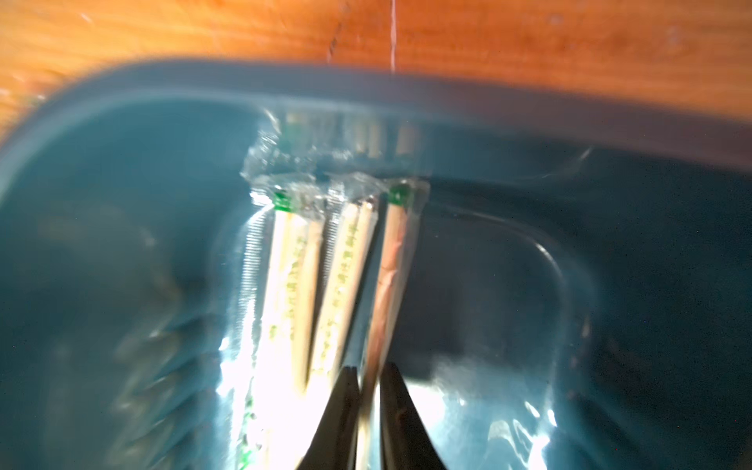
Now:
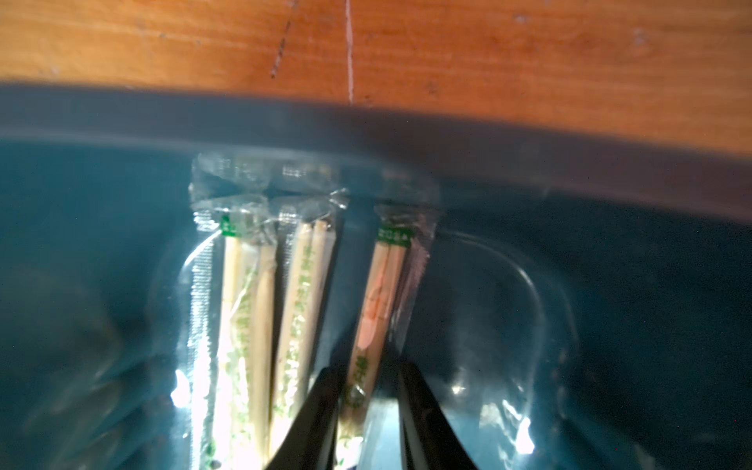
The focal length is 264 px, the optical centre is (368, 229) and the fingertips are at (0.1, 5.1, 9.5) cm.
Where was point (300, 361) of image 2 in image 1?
[338, 330]
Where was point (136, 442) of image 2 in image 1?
[190, 389]
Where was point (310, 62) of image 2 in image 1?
[357, 58]
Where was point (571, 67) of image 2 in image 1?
[603, 65]
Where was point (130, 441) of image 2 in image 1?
[184, 388]
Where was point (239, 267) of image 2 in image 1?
[290, 237]
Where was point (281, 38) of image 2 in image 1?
[332, 38]
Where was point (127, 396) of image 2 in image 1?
[183, 348]
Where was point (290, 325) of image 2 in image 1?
[332, 295]
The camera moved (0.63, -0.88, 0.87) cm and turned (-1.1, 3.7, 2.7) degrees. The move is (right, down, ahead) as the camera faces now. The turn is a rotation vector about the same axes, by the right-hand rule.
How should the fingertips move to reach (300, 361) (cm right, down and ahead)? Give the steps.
Same point in image 1: (338, 330)
Lens distortion: small
Corrected for the turn = (338, 330) rotated by (1.1, -3.7, -2.7) degrees = (326, 327)
Disparity in y = 327 - 361 = -34 px
Pixels from centre = 327 - 229 = 98 px
Depth = (focal length * move down - pixels from centre * move ahead) / disparity = (264 * (-0.88) - 98 * 0.87) / (-34) = (-232.32 - 85.26) / (-34) = -317.58 / (-34) = 9.3 cm
Right of the camera ~ -2.4 cm
Down from the camera ~ 4.4 cm
From the fingertips = (right, down, depth) - fingertips = (-2.4, 4.4, 9.3) - (0.1, 5.1, 9.5) = (-2.5, -0.7, -0.2) cm
Between the fingers? maybe
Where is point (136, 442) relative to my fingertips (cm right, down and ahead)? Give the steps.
Same point in image 1: (190, 389)
Lens distortion: small
Corrected for the turn = (190, 389) rotated by (1.1, -3.7, -2.7) degrees = (174, 398)
Disparity in y = 398 - 442 = -44 px
Pixels from centre = 398 - 229 = 169 px
Depth = (focal length * move down - pixels from centre * move ahead) / disparity = (264 * (-0.88) - 169 * 0.87) / (-44) = (-232.32 - 147.03) / (-44) = -379.35 / (-44) = 8.6 cm
Right of the camera ~ -7.6 cm
Down from the camera ~ 6.5 cm
From the fingertips = (right, down, depth) - fingertips = (-7.6, 6.5, 8.6) - (0.1, 5.1, 9.5) = (-7.7, 1.4, -0.9) cm
Between the fingers? no
